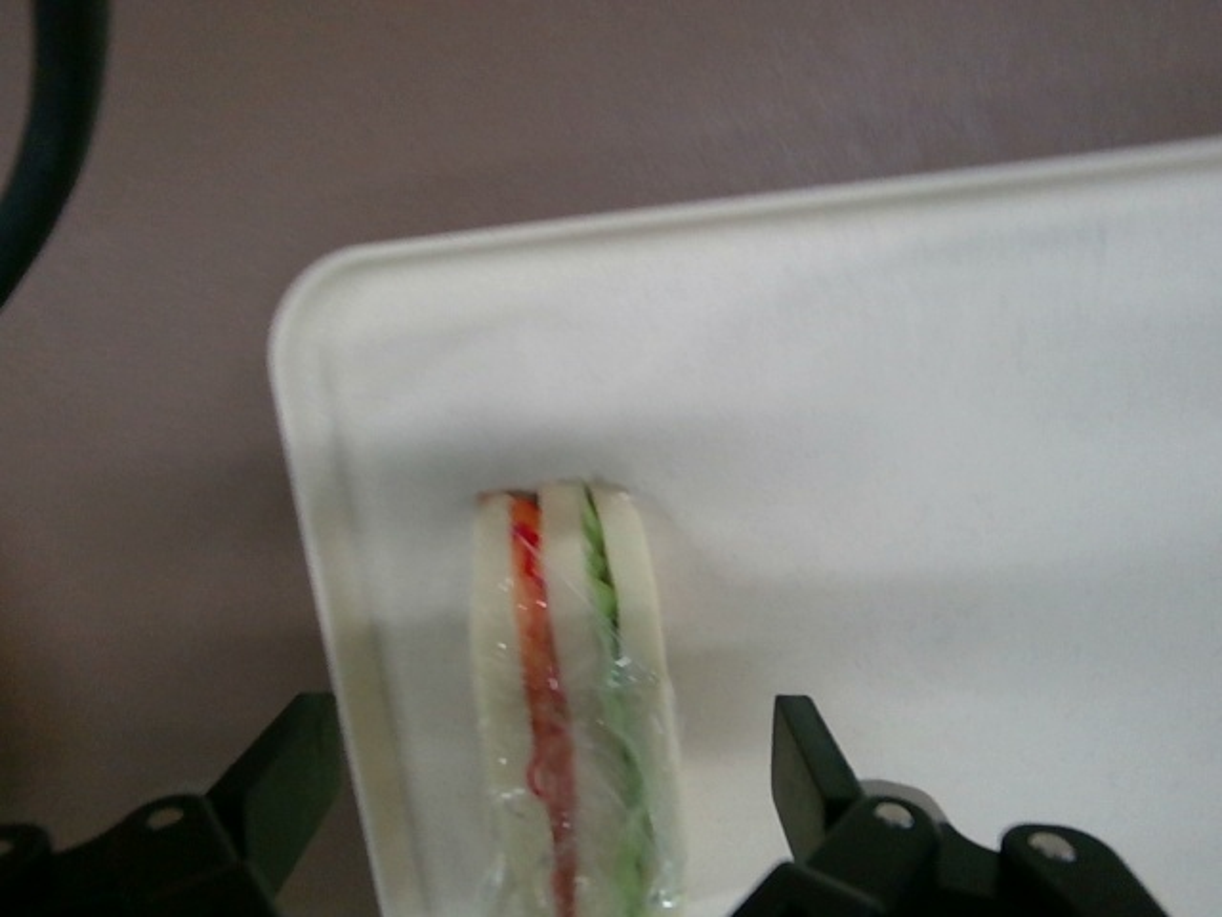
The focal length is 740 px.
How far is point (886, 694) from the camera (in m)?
0.228
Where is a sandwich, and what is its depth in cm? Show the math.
Position in the image: (573, 707)
Opposite edges: (476, 706), (672, 695)
Apparent span = sqrt((672 - 476)^2 + (706 - 695)^2) = 196 px
Real span: about 5.2 cm
Depth = focal length * real span / apparent span = 740 * 5.2 / 196 = 19.6 cm
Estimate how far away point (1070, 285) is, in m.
0.200
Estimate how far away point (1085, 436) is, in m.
0.207
